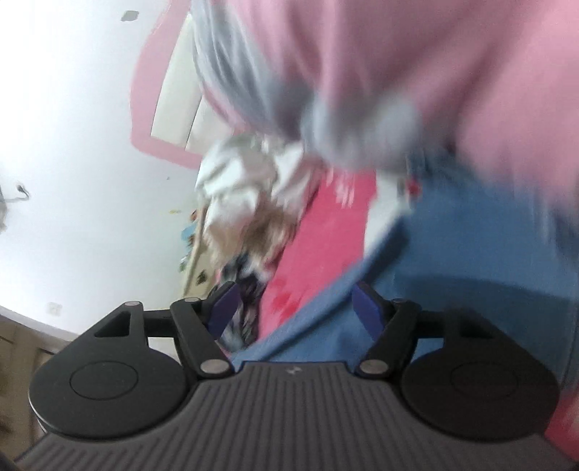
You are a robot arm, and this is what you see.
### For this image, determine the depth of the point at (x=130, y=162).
123.1 cm

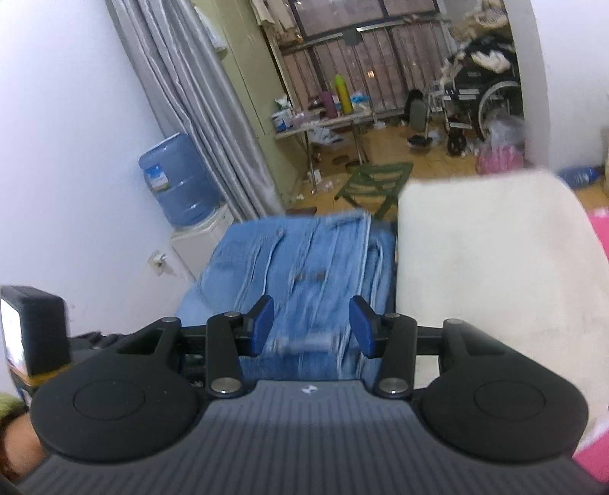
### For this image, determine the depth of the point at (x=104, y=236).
82.2 cm

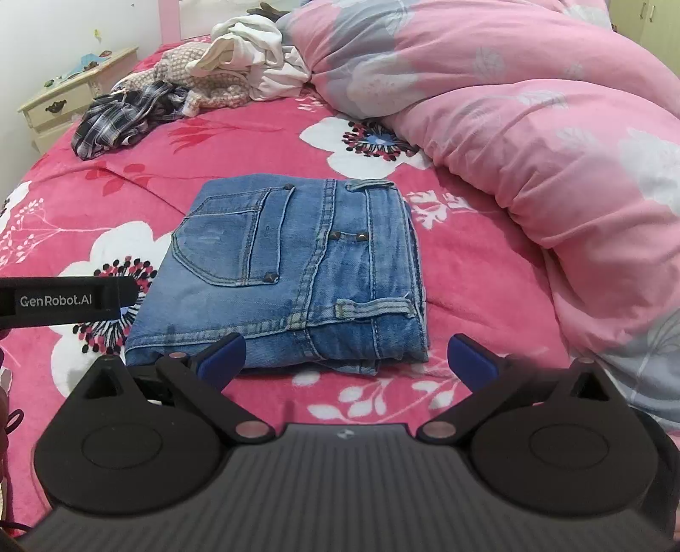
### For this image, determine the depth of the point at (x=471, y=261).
30.9 cm

